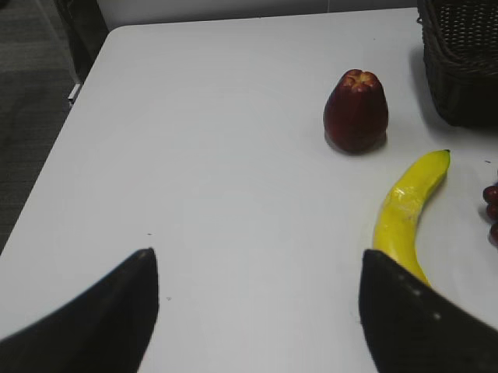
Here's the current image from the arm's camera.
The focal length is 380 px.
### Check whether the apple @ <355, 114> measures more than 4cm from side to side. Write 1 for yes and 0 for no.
1

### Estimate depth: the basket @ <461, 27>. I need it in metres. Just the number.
0.523

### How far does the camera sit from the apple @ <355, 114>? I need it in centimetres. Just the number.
41.5

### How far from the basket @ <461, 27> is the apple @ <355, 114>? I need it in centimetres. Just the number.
24.4

